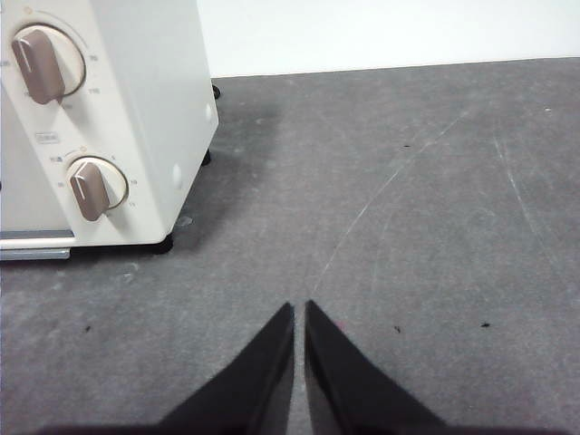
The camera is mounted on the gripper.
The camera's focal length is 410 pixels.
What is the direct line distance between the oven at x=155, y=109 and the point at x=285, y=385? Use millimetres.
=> 221 mm
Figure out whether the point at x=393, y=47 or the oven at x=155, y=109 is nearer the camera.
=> the oven at x=155, y=109
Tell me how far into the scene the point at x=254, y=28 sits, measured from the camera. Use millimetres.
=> 637 mm
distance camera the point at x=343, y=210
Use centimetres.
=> 35.2 cm
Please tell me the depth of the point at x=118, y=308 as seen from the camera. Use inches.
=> 10.8 in
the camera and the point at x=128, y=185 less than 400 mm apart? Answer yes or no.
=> yes
